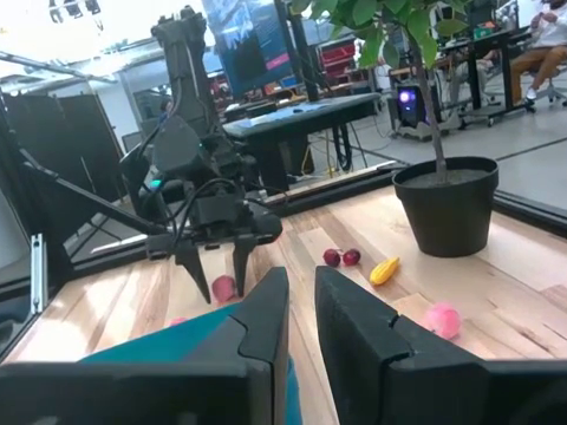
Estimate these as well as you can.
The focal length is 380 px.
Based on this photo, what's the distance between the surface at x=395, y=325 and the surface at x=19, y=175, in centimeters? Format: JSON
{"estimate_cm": 76}
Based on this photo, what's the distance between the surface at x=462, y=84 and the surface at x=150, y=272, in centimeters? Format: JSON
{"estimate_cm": 498}
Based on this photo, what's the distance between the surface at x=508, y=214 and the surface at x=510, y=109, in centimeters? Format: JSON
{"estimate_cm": 451}
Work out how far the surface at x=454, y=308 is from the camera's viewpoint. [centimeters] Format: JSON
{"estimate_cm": 39}
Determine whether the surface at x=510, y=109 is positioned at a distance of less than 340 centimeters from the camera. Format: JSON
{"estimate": false}
